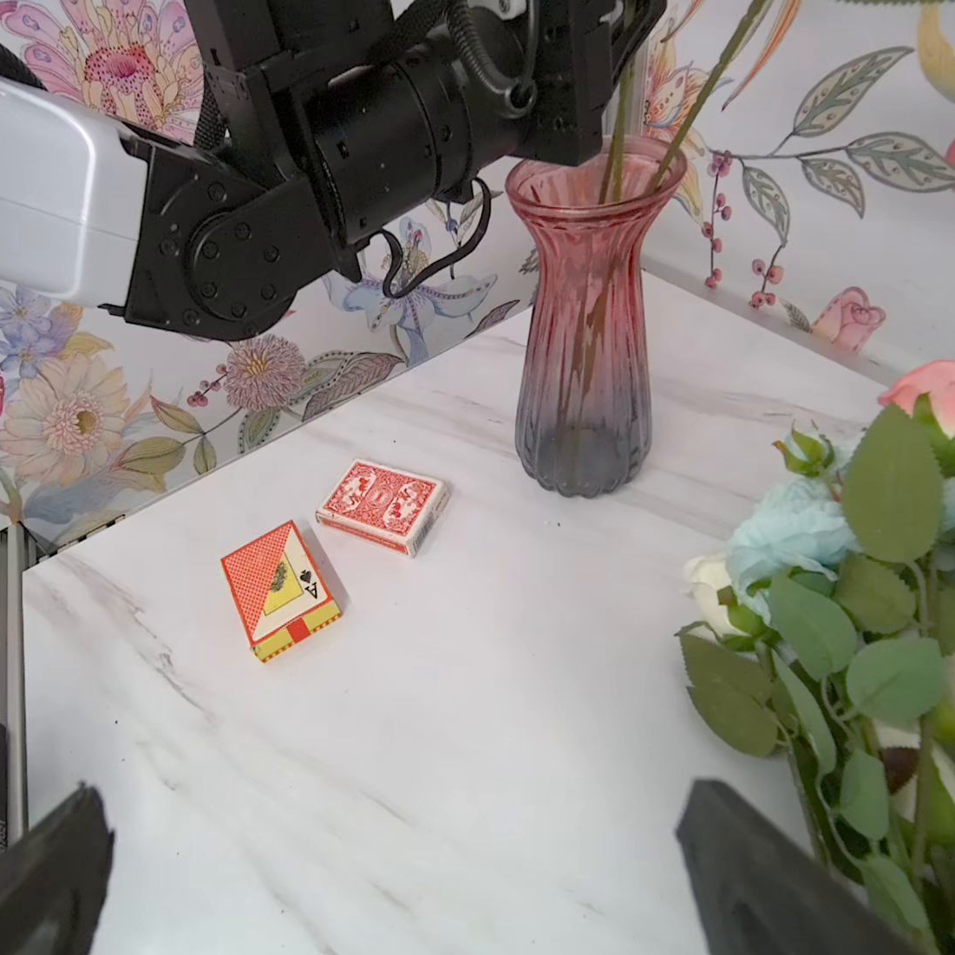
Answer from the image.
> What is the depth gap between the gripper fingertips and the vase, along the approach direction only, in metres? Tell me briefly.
Roughly 0.326 m ahead of the tips.
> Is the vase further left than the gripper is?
no
